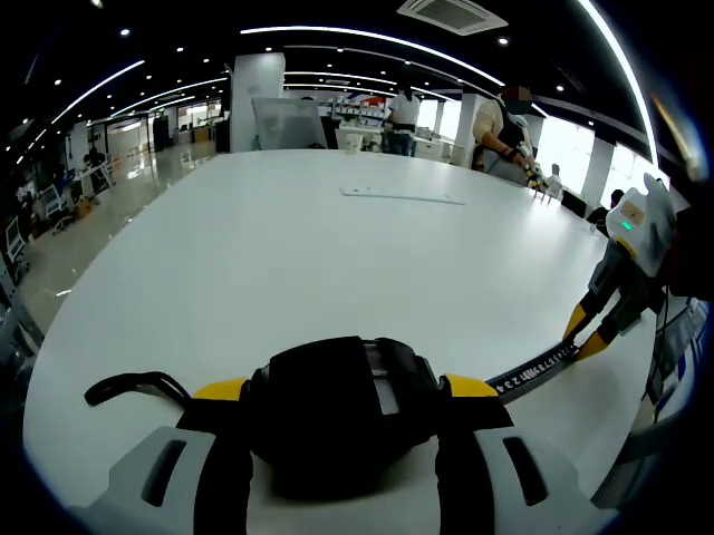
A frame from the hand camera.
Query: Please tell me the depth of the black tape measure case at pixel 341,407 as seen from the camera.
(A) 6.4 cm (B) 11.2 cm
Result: (A)
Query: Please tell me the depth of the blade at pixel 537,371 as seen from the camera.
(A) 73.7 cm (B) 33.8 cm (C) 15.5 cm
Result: (C)
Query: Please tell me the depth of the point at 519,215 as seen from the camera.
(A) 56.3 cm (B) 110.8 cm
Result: (A)
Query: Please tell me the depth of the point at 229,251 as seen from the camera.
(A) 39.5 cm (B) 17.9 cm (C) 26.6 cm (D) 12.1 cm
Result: (C)
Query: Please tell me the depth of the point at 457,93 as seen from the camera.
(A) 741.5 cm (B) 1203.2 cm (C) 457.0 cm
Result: (C)
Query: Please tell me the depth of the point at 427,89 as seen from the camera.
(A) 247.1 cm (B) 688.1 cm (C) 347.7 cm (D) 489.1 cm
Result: (D)
